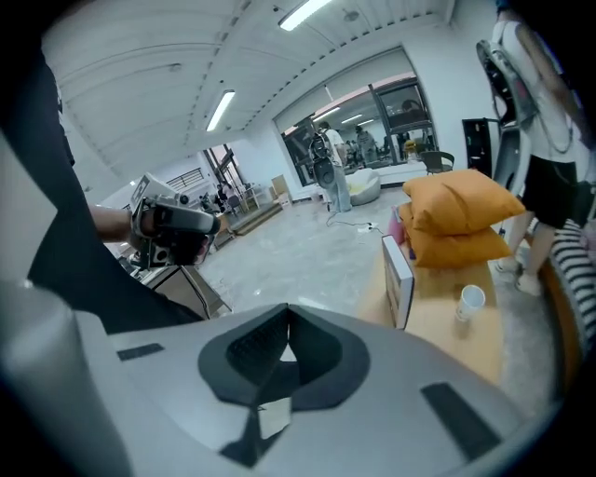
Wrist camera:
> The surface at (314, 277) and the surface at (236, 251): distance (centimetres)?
200.7 centimetres
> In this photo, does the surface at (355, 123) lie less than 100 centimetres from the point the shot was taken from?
No
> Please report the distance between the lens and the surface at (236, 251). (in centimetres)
278.8 centimetres
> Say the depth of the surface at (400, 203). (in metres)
1.770 metres
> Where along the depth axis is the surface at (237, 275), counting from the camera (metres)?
1.916 metres
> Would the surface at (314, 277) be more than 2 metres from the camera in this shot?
No
